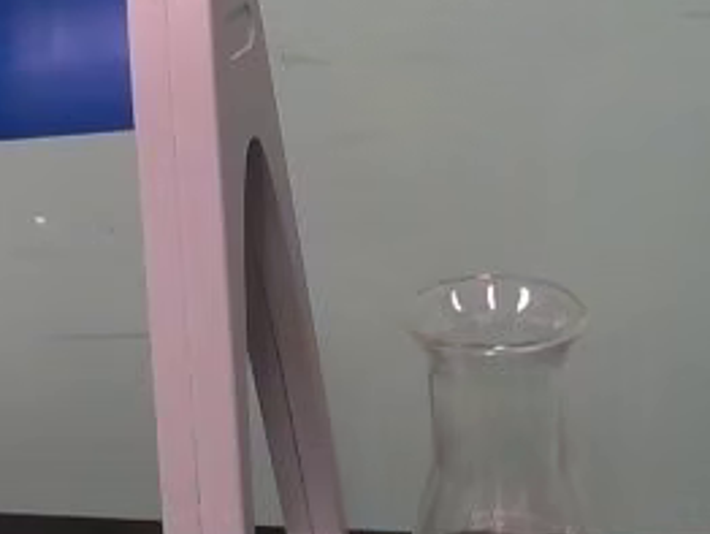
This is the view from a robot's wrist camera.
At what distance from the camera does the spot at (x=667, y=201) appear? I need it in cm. It's roughly 62.4 cm from the lens.
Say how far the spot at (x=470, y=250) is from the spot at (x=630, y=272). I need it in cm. ~8.9 cm
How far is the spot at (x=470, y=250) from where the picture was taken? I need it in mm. 653 mm.
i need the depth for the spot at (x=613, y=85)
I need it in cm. 60.6 cm from the camera.
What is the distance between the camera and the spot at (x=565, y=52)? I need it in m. Approximately 0.604 m.
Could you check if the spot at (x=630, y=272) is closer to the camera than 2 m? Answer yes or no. yes
